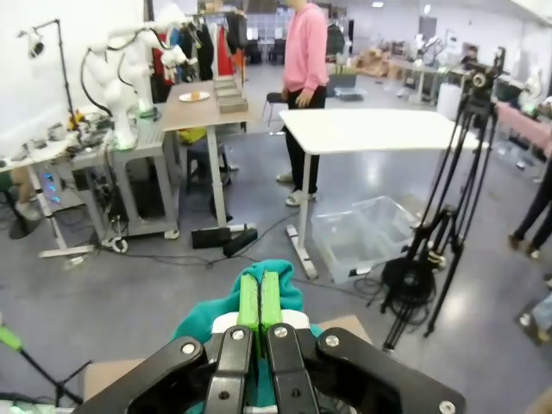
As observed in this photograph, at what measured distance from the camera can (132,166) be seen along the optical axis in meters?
2.36

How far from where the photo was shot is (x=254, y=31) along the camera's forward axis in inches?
230.13

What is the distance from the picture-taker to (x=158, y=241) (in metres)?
2.09

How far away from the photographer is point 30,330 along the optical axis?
4.517ft

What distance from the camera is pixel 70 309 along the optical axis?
1.55 metres

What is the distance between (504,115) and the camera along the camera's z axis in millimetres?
3051

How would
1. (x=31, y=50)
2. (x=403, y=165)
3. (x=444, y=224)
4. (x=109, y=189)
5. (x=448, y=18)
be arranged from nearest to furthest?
(x=444, y=224) → (x=31, y=50) → (x=109, y=189) → (x=403, y=165) → (x=448, y=18)

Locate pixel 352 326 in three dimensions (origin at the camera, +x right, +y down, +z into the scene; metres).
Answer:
(0.162, 0.238, 0.628)

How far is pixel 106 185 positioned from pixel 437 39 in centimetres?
583.8

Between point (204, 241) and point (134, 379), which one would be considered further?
point (204, 241)

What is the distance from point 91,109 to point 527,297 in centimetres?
361.6

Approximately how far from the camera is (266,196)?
2.63 meters

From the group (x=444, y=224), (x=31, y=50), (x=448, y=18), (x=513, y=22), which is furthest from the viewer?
(x=448, y=18)

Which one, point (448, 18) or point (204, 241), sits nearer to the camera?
point (204, 241)

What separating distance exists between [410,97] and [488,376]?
471.7 centimetres

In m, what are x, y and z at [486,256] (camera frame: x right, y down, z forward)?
(1.588, 0.313, 1.979)

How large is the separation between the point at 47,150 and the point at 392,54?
6.16 m

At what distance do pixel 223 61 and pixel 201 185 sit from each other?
1.54m

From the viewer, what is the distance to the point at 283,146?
3.48 m

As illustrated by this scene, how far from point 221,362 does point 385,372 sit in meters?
0.05

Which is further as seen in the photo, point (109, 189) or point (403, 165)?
point (403, 165)

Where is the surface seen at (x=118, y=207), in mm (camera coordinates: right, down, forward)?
(-1132, -55, 2059)

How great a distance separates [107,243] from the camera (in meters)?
1.97
